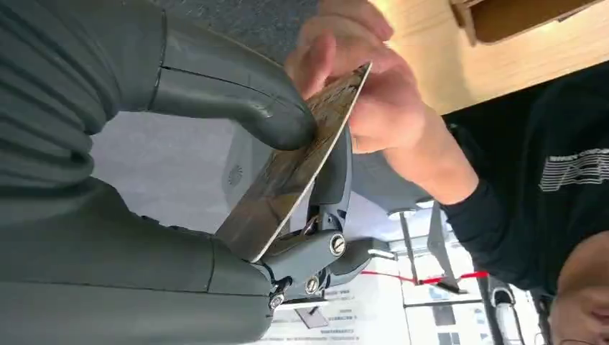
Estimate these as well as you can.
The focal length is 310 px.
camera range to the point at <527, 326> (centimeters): 141.6
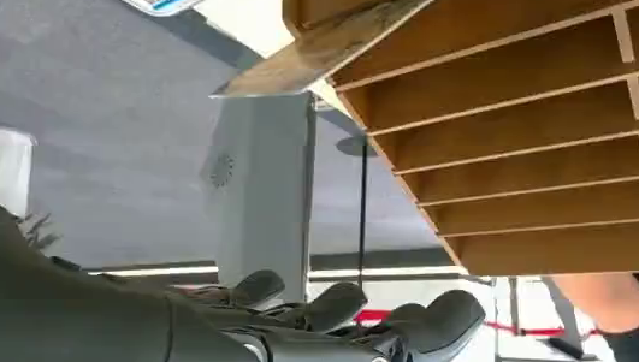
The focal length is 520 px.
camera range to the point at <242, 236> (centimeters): 132.2
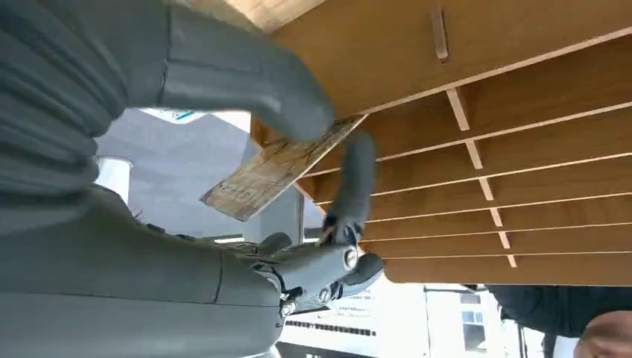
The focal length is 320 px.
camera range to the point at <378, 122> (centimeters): 16.3
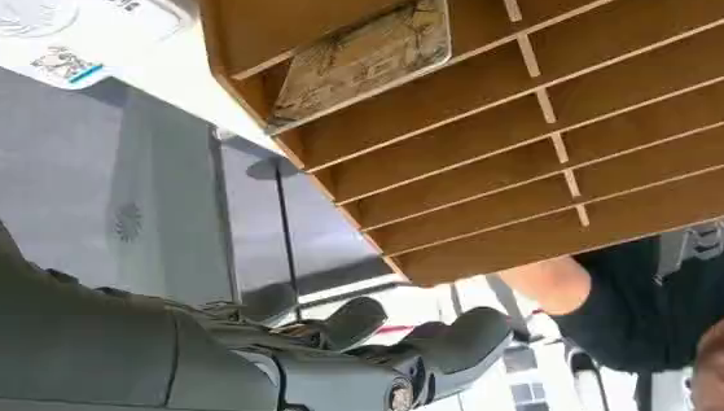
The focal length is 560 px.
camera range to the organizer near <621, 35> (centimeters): 19.2
